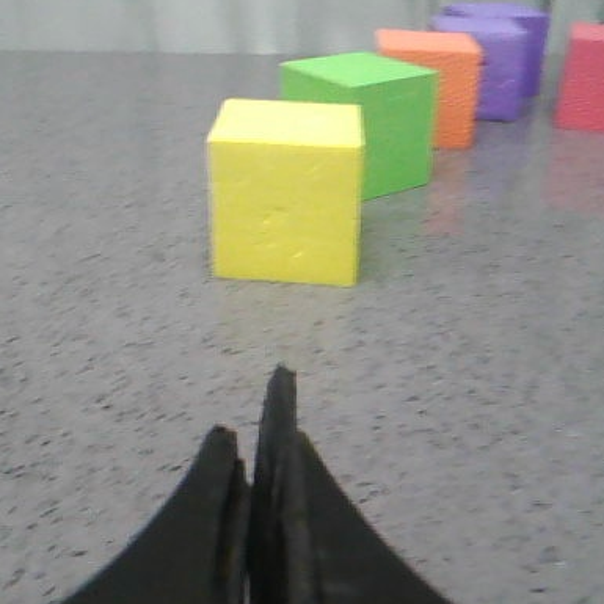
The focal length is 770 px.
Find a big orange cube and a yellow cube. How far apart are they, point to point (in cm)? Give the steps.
Big orange cube: at (454, 54), depth ≈ 45.1 cm
Yellow cube: at (286, 160), depth ≈ 29.6 cm
Difference across the image ≈ 13.7 cm
Depth difference = 45.1 − 29.6 = 15.5 cm
Straight-line distance = √(difference across the image² + depth difference²) = √(13.7² + 15.5²) = 20.7 cm
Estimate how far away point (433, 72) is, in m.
0.40
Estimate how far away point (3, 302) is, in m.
0.30
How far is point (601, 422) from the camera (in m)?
0.24
